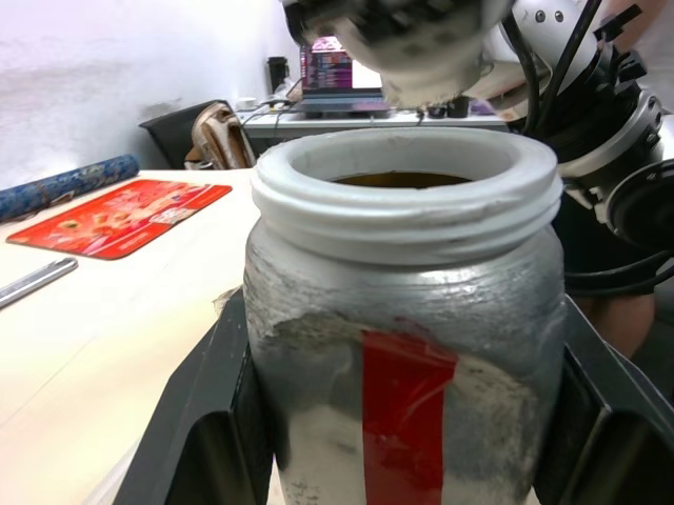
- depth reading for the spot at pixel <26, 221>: 64.8 cm.
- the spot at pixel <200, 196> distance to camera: 71.7 cm.
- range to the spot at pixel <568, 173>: 24.9 cm.
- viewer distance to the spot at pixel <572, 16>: 20.4 cm.
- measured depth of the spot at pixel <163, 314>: 39.8 cm.
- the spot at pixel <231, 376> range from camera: 6.2 cm.
